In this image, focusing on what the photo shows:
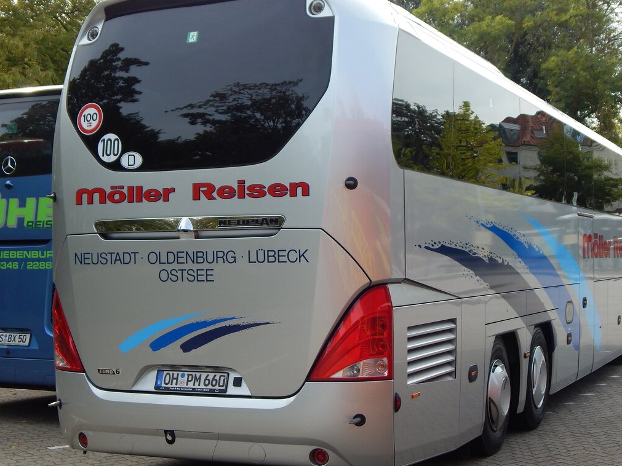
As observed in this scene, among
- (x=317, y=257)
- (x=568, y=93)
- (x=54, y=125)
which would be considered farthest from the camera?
(x=568, y=93)

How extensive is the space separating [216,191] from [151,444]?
1.59 m

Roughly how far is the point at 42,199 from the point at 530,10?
42.6m

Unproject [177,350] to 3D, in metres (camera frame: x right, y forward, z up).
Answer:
(-0.81, 5.55, -0.72)

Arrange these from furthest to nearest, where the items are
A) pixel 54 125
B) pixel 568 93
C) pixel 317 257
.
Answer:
pixel 568 93 → pixel 54 125 → pixel 317 257

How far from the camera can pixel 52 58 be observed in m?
25.5

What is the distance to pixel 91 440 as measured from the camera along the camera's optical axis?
5763 mm

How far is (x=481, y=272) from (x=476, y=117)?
126 centimetres

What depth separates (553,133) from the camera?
991cm

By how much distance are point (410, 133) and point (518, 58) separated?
44.5 metres

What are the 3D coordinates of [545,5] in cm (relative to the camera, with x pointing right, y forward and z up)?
(1207, 4636, 1171)

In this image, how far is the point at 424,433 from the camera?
574cm

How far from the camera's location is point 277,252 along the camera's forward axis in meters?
5.28

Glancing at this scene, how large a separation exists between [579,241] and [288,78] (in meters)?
6.25

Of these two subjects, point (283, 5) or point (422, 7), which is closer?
point (283, 5)

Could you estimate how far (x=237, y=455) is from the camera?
5295mm

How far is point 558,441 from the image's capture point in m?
8.14

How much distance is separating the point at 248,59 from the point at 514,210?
133 inches

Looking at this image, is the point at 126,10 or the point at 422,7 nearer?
the point at 126,10

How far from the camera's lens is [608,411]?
9.72 metres

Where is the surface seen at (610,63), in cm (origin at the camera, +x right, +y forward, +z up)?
(1427, 4290, 812)

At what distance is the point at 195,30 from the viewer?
5744 mm
